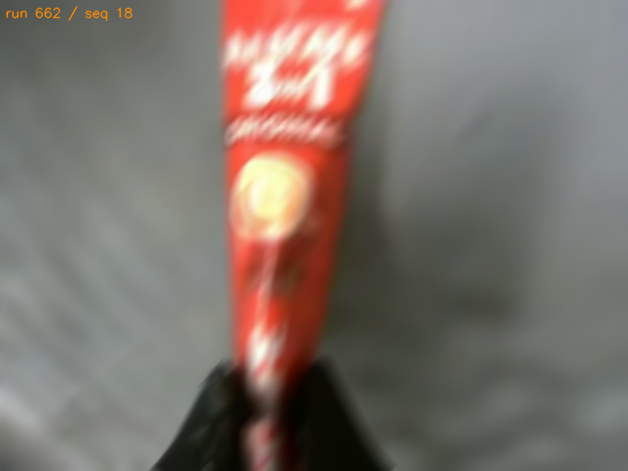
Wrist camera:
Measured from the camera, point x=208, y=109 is 0.103 m away.
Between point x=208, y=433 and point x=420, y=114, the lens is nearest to point x=208, y=433.
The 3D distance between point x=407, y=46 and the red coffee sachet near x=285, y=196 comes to 0.042 m.
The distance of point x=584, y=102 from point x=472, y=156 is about 0.024 m.
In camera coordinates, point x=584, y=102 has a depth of 0.093 m.
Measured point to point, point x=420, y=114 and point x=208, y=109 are 0.050 m apart.
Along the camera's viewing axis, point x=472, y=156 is 0.099 m out.
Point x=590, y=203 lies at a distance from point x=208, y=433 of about 0.093 m.
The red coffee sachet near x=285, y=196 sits 0.090 m from the camera.
